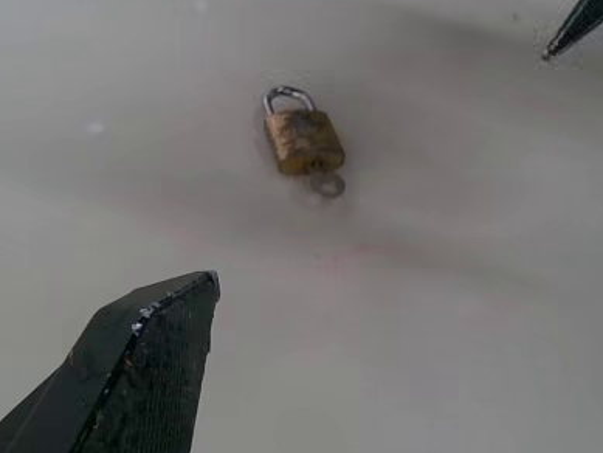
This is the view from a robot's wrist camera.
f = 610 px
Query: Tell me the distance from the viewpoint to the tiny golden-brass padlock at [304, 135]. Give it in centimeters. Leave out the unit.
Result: 21
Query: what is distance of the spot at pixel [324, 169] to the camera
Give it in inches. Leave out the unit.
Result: 8
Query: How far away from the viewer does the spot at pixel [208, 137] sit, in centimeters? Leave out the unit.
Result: 21
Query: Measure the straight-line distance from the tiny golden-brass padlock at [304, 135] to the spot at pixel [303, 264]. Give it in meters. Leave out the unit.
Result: 0.05
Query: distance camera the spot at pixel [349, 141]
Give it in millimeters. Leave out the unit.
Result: 221
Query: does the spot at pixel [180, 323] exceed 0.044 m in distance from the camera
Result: yes
